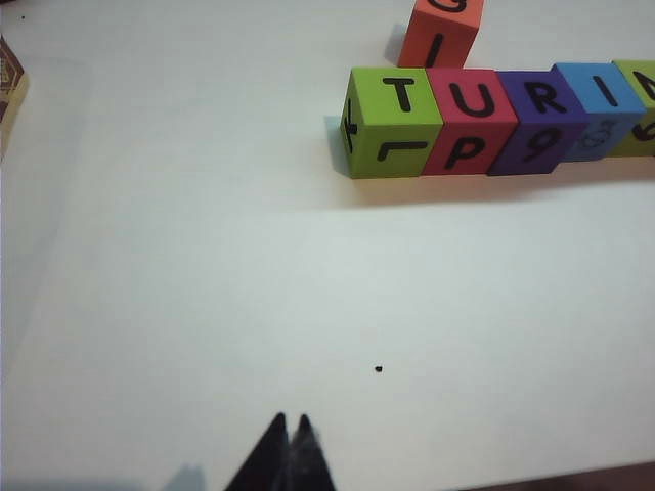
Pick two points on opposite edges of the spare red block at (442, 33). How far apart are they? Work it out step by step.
Actual size ≈ 5.2 cm
Opposite edges: (406, 33), (477, 33)
Size in the image = 477 - 406 = 71 px
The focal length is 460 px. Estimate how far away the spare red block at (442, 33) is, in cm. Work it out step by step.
Distance = focal length × actual size / size in the image = 460 × 5.2 / 71 = 33.7 cm
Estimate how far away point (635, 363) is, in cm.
27.2
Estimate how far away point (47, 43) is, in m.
0.344
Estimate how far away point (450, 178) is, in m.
0.329
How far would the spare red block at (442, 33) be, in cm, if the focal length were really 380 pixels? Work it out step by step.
Distance = focal length × actual size / size in the image = 380 × 5.2 / 71 = 27.8 cm
